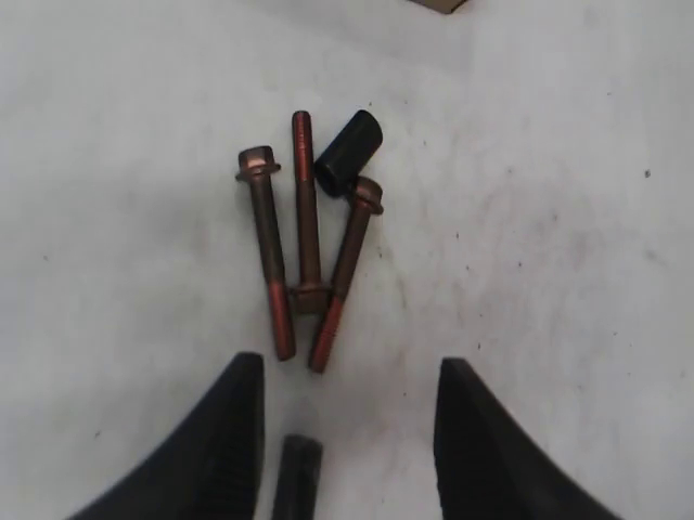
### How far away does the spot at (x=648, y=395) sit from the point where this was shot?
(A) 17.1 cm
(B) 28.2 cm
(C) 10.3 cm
B

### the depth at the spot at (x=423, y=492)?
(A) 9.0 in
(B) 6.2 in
A

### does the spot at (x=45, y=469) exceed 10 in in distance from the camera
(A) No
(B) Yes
A

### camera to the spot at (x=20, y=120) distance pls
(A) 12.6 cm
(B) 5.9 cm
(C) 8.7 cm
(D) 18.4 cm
D

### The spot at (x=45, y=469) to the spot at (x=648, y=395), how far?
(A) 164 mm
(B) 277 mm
B

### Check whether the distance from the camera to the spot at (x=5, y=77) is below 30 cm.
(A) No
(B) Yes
B

